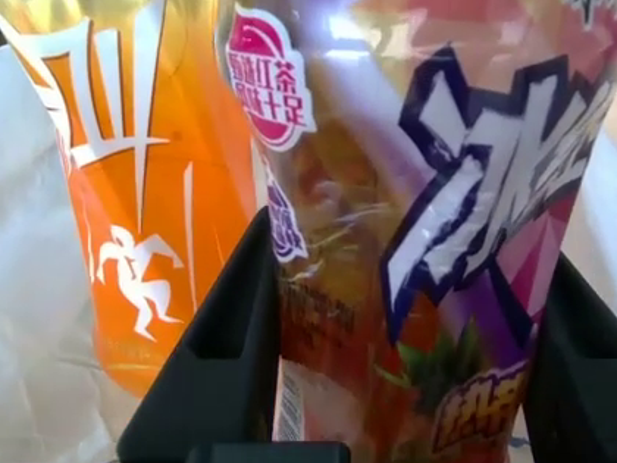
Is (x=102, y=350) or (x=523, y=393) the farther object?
(x=102, y=350)

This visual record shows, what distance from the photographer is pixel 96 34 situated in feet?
0.371

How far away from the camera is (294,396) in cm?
9.9

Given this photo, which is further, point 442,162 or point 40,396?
point 40,396

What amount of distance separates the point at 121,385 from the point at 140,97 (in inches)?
3.99

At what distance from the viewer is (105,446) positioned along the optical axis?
171mm

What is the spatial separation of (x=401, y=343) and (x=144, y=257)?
0.091 meters

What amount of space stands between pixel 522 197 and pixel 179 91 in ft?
0.308

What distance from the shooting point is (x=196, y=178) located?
0.456ft

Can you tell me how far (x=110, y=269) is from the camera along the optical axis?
0.151 metres

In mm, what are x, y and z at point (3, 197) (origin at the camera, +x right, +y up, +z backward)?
(-105, 12, -177)

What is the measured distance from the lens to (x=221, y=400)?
0.243 ft

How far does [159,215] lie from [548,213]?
0.104 m

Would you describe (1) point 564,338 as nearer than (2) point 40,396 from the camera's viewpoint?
Yes

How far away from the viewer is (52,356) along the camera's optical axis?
0.187 metres

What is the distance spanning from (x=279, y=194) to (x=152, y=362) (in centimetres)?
10.9

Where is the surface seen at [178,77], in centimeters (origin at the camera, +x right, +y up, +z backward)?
(-3.2, 3.9, -12.5)

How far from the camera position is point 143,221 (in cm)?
13.8

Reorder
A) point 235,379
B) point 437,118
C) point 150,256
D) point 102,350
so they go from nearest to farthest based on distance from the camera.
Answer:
1. point 437,118
2. point 235,379
3. point 150,256
4. point 102,350

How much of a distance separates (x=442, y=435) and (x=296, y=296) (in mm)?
37

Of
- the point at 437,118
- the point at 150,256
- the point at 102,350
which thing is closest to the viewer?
the point at 437,118

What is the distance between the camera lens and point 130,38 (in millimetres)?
115

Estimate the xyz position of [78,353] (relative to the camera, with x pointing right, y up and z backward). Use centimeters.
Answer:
(-8.6, -4.6, -19.0)
